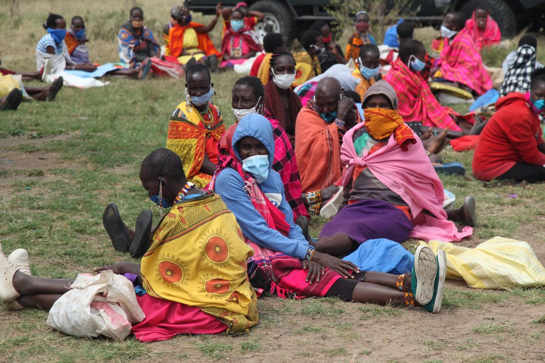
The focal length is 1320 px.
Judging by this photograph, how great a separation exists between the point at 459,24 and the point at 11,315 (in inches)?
636

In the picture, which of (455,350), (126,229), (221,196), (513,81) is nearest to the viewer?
(455,350)

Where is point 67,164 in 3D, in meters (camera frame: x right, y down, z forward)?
(-2.12, -0.17, 13.63)

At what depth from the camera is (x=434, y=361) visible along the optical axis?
602 centimetres

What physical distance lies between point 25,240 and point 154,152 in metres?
2.80

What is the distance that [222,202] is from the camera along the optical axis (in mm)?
6785

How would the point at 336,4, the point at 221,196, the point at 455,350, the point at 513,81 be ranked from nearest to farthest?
the point at 455,350 → the point at 221,196 → the point at 513,81 → the point at 336,4

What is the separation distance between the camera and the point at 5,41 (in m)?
29.3

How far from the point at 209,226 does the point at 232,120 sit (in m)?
11.8

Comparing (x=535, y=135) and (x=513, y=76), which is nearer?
(x=535, y=135)

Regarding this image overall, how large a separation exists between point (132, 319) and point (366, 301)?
1.60 meters

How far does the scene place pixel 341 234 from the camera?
902cm

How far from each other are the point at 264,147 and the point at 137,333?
177 centimetres

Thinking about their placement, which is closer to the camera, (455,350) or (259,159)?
(455,350)

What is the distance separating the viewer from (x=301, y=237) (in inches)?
324

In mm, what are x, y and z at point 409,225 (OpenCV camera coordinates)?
(1001, 320, 9664)

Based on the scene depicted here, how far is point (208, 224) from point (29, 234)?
3.31 meters

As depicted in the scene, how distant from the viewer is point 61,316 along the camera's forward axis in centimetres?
637

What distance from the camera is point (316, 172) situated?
11555mm

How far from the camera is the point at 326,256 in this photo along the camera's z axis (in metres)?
7.86

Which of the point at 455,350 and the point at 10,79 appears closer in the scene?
the point at 455,350

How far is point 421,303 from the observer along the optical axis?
7.22 metres

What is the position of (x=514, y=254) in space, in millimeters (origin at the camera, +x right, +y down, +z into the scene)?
(1538, 465, 8383)
